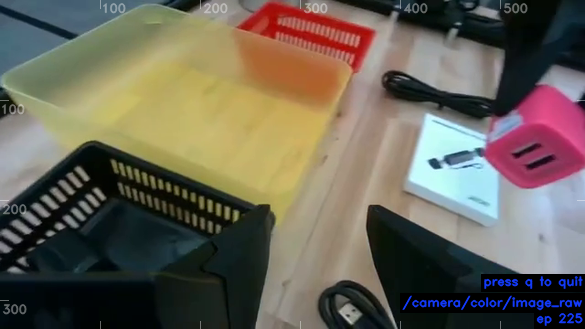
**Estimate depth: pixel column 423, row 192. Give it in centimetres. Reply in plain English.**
Somewhere near 28.1 cm.

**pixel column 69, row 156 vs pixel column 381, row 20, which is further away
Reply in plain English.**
Looks like pixel column 381, row 20.

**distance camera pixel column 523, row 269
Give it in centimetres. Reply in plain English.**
Estimated at 25.2 cm.

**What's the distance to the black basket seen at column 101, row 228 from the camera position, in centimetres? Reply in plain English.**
Around 23.0 cm.

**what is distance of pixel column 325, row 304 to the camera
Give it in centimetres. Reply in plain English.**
Close to 20.3 cm.

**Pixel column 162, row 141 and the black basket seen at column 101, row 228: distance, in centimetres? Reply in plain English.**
Estimated: 10.2 cm.

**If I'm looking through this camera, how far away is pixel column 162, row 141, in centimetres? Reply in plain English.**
Depth: 29.8 cm.

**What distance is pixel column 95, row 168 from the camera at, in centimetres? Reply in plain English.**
22.3 cm.

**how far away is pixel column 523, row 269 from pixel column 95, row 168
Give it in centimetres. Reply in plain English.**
Looks like 36.0 cm.

